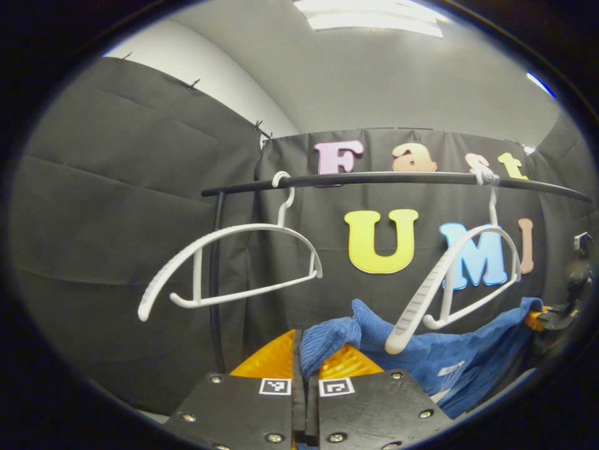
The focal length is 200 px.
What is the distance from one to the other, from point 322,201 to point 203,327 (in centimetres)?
91.3

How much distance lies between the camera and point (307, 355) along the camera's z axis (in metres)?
0.092

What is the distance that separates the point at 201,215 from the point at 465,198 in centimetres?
125.9

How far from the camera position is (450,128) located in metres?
1.861

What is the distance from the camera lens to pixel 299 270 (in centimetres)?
90.7

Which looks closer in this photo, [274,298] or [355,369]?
[355,369]

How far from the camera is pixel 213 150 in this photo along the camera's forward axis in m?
0.921

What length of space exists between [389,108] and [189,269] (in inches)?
109.62

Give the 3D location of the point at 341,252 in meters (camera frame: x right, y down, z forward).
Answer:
(0.188, 0.140, 0.866)

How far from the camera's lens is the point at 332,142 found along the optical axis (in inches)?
42.93

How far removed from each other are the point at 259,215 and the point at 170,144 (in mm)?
629

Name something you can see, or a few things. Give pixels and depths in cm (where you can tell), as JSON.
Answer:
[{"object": "blue garment", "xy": [449, 356]}, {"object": "dark rail", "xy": [399, 179], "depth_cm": 24.1}, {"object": "post", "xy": [214, 281], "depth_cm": 35.5}]

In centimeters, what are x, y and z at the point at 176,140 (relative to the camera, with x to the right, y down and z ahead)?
(-57.0, -44.7, 71.9)

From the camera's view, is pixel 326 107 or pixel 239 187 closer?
pixel 239 187

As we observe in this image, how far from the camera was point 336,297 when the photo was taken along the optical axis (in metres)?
0.781

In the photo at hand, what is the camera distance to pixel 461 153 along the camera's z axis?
782mm

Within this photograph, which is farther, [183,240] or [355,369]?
[183,240]

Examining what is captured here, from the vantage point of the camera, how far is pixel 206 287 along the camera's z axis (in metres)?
0.799
